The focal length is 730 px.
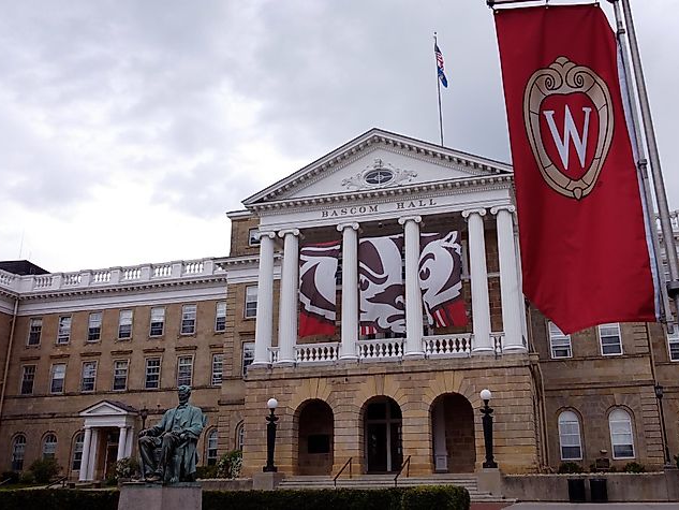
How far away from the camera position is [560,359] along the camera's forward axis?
36.7 metres

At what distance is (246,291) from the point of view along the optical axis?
142 feet

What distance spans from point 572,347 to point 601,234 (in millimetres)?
30213

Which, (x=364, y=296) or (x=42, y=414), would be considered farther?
(x=42, y=414)

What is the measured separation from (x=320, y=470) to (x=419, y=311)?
8914mm

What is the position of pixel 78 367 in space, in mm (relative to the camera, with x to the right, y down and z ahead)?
(-16908, 7322, 48258)

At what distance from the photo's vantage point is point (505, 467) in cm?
2862

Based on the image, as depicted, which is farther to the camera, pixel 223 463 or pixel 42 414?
pixel 42 414

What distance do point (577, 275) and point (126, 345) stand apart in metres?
43.1

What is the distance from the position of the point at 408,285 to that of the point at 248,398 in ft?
29.0

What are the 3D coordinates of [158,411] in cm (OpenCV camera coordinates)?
(-1105, 957, 4512)

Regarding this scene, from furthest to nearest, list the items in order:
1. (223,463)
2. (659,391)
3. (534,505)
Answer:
(223,463), (659,391), (534,505)

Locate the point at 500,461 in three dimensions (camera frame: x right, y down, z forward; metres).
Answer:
(6.43, 8.23, 28.83)

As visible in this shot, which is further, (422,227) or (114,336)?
(114,336)

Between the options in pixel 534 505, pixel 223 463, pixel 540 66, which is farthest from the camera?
pixel 223 463

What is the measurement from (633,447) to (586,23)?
30.5 m

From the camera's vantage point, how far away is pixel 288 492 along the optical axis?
74.3 feet

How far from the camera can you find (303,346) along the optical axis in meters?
33.5

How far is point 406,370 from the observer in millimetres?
31225

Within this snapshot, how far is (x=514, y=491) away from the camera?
26.4 m

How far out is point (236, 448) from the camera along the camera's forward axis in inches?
1594

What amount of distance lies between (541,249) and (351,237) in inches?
1017

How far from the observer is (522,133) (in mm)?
8622
